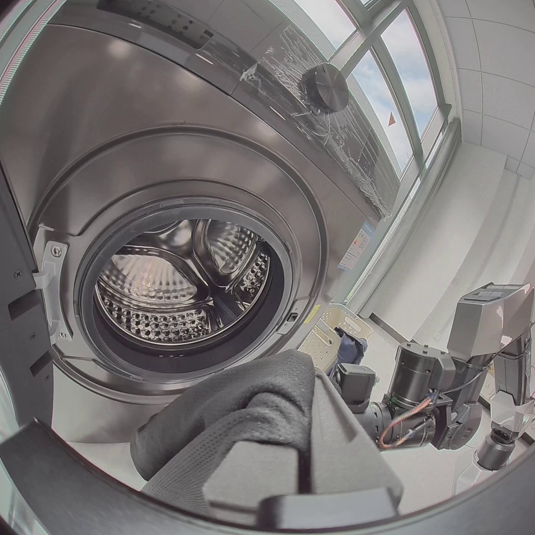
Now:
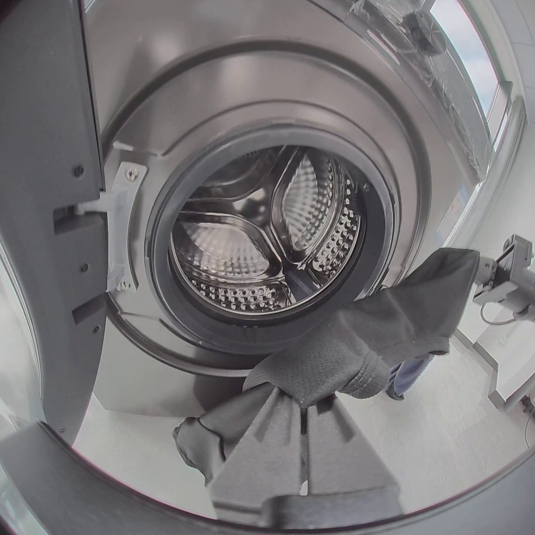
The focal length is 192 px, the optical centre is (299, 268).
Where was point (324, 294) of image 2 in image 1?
[242, 322]
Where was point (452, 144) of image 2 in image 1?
[351, 192]
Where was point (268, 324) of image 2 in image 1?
[192, 353]
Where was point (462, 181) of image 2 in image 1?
[364, 220]
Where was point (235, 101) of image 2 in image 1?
[133, 185]
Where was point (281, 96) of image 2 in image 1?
[173, 176]
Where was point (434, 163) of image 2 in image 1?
[330, 211]
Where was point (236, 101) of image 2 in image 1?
[134, 185]
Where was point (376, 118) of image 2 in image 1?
[267, 182]
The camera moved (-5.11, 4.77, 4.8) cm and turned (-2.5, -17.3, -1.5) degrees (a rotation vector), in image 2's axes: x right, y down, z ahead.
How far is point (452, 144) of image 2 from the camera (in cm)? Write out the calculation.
Match in image 1: (351, 192)
Lens distortion: too large to triangulate
Depth ~ 19.9 cm
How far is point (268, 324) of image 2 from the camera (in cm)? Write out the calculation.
Match in image 1: (192, 353)
Lens distortion: too large to triangulate
Depth ~ 35.2 cm
